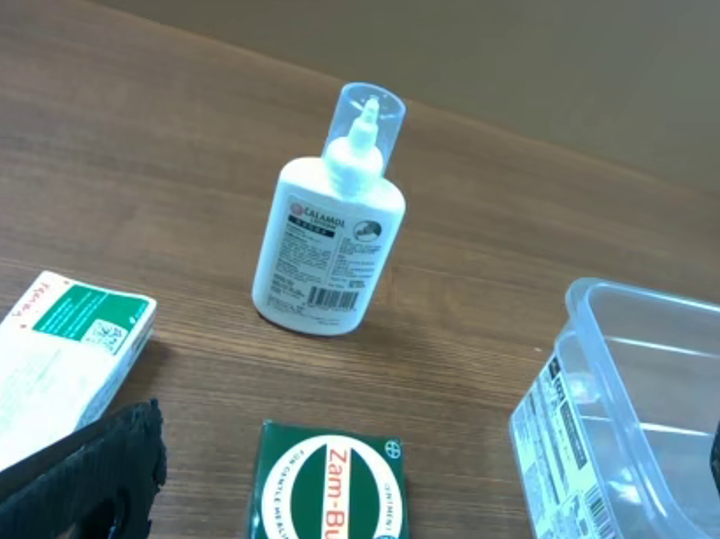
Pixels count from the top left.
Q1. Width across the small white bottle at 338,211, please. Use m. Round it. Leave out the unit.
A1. 0.06

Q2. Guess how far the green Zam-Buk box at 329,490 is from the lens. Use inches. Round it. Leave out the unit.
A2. 9

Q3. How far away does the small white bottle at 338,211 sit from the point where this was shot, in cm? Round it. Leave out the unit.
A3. 26

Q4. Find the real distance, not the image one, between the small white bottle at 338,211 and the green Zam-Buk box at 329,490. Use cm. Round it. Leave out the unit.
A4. 12

